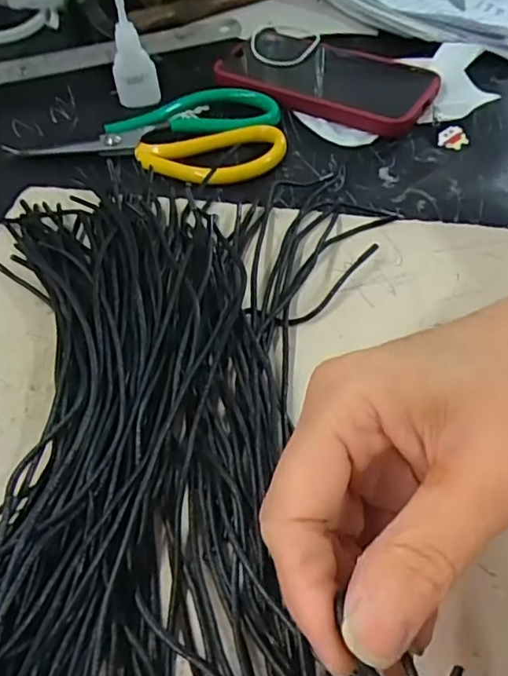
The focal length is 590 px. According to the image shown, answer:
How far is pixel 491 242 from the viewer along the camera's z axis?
0.323 meters

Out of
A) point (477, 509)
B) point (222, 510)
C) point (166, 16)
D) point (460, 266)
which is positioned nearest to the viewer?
point (477, 509)

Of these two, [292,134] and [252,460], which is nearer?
[252,460]

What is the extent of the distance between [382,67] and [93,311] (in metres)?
0.346

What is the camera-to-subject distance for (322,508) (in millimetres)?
153

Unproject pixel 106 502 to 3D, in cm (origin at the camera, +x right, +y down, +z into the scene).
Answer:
(-5.6, 6.2, 22.5)

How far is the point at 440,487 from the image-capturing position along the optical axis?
0.149m

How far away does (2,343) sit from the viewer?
0.976 ft

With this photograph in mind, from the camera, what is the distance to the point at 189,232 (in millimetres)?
335

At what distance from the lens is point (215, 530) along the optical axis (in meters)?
0.225

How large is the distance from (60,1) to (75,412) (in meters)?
0.470

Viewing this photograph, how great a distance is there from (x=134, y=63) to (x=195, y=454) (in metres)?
0.332

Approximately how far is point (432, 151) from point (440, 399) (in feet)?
1.024

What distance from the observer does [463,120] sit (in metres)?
0.430

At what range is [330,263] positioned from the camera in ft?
1.043

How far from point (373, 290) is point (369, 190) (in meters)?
0.115

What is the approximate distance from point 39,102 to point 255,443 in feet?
1.232

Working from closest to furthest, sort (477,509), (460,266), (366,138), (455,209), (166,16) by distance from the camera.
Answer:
(477,509) → (460,266) → (455,209) → (366,138) → (166,16)

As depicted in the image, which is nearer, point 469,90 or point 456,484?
point 456,484

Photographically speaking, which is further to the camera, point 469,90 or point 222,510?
point 469,90

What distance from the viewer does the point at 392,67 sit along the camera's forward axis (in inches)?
19.11

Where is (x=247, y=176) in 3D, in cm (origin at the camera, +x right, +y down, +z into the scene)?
(-0.4, -10.9, 40.4)

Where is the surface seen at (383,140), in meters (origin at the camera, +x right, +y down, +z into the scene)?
(0.093, -0.142, 0.429)
